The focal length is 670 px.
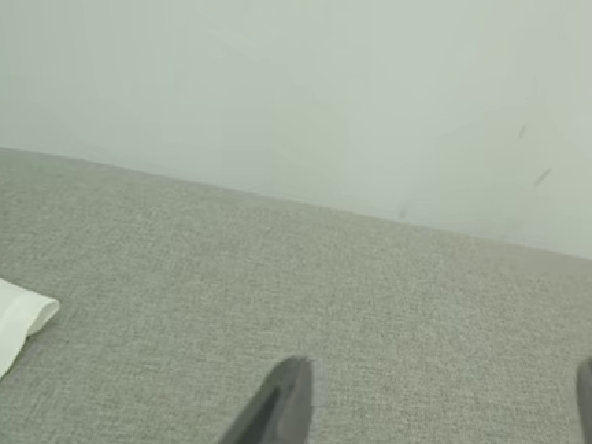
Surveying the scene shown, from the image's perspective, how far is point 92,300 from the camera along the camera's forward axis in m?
0.30

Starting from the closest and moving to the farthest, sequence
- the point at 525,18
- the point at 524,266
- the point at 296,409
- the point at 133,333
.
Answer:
the point at 296,409, the point at 133,333, the point at 524,266, the point at 525,18

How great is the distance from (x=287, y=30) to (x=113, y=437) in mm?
399

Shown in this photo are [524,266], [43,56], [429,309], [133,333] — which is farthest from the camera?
[43,56]

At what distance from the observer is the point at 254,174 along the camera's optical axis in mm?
616

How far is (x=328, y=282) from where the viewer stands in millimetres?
338

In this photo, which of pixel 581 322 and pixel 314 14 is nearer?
pixel 581 322

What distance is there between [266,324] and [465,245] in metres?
0.17

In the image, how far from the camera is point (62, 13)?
575 mm

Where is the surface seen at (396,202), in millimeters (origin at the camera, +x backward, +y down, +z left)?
(-614, -18, -91)

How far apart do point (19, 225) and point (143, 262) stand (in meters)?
0.07

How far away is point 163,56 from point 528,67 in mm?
292

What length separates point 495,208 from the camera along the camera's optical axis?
611 mm

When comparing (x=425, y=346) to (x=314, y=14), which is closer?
(x=425, y=346)

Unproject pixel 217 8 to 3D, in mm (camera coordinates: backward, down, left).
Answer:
(-561, -160, 55)

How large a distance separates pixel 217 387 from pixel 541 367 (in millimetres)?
144

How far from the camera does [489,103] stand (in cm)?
57.0

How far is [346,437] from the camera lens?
0.792 ft

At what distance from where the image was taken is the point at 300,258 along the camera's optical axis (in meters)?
0.36

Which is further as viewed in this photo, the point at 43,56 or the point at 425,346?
the point at 43,56

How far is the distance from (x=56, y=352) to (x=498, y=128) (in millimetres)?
426

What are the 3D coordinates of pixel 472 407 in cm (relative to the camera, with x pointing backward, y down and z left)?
(-26.2, 7.5, -7.1)

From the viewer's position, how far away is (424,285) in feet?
1.15
